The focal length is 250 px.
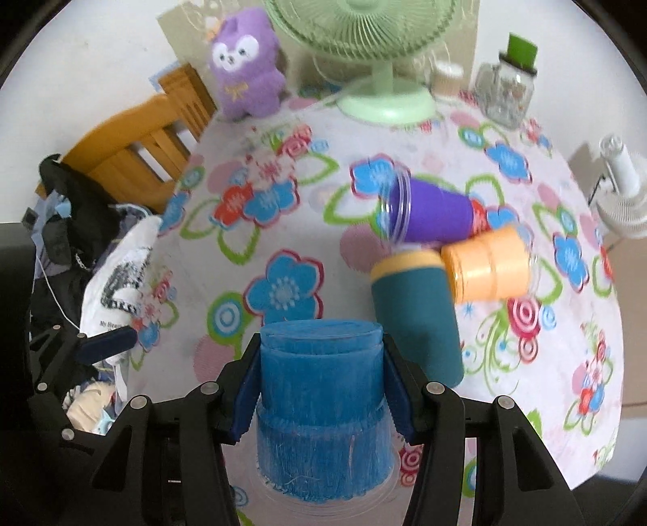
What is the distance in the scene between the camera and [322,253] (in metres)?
0.262

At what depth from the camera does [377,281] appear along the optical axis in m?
0.197

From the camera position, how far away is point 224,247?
286 mm

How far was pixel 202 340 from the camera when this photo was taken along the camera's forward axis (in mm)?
246

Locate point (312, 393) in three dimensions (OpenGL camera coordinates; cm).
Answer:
(-0.3, -4.2, -8.2)

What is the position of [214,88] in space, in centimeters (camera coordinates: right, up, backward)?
(-23.5, 41.7, -39.5)

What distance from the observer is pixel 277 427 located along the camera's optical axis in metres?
0.083

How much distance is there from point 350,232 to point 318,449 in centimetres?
22.2

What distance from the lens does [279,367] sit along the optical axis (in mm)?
88

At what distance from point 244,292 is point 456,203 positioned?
23.1 cm

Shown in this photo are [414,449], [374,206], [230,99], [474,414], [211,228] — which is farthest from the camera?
[230,99]

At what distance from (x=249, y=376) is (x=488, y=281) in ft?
0.619

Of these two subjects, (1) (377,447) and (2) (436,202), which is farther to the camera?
(2) (436,202)

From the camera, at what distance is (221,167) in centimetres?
34.5

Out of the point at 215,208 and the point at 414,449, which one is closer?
the point at 414,449

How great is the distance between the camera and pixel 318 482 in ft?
0.238

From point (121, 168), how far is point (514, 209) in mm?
950
